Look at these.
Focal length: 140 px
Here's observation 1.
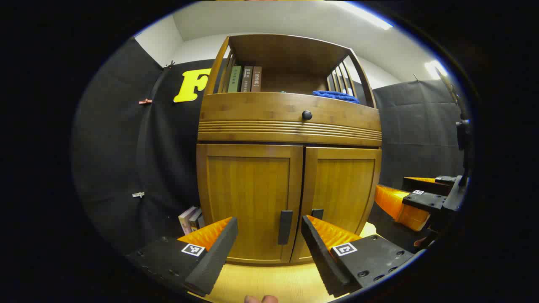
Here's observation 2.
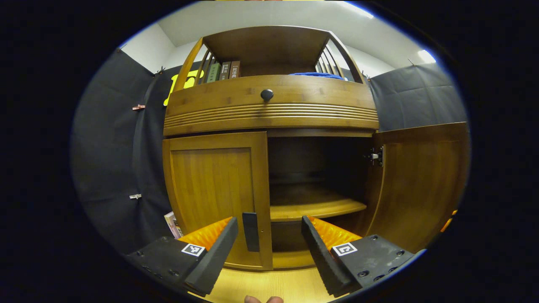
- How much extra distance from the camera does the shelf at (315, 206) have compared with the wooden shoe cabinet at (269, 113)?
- 0.08 m.
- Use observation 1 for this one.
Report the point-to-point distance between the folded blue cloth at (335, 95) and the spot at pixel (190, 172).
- ~0.90 m
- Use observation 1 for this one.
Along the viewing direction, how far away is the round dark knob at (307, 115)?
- The round dark knob at (307, 115) sits about 0.32 m away.
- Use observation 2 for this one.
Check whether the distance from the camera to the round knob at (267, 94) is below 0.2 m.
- no
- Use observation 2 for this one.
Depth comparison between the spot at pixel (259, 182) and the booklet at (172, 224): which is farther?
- I'd go with the booklet at (172, 224).
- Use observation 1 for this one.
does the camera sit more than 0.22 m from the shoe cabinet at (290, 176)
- yes
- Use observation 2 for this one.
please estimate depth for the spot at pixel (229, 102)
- 0.28 m.
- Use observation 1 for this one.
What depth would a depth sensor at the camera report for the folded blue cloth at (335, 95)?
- 0.41 m or so.
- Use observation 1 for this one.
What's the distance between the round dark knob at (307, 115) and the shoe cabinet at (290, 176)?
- Estimated: 0.19 m.
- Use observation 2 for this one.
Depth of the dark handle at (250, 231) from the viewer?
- Depth: 0.25 m.
